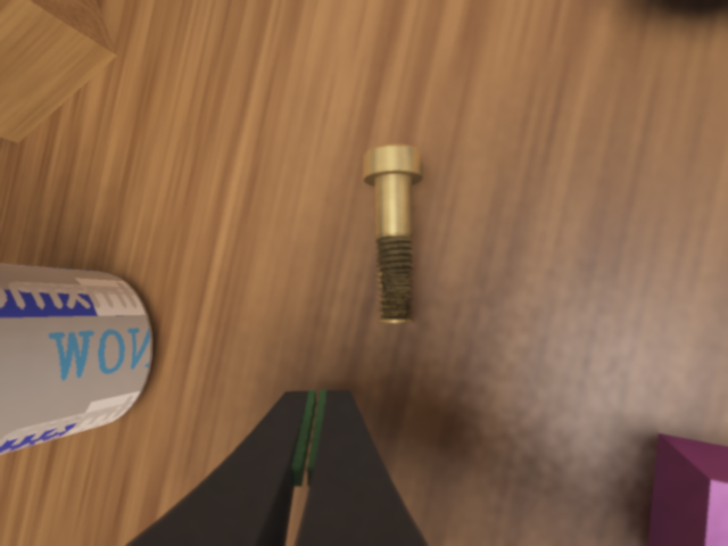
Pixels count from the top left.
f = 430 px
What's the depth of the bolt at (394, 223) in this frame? 10.6 centimetres
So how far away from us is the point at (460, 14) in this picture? 11.7 centimetres
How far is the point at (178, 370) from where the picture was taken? 14.1 centimetres
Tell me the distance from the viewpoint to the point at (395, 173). 10.7 centimetres
